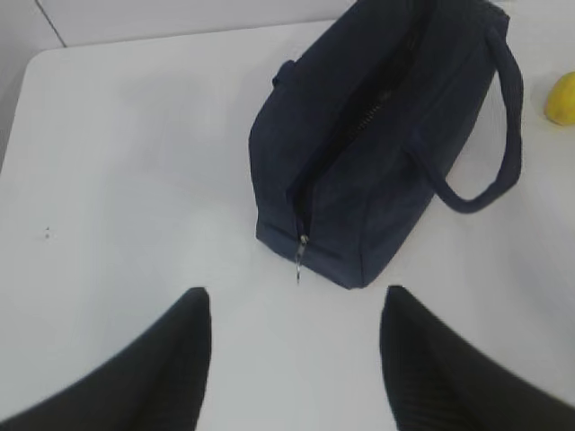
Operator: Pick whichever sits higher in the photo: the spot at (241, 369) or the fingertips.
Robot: In the photo, the fingertips appear higher than the spot at (241, 369).
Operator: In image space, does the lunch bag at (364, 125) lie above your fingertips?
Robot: Yes.
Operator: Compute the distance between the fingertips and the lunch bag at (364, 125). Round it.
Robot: My estimate: 22 cm.
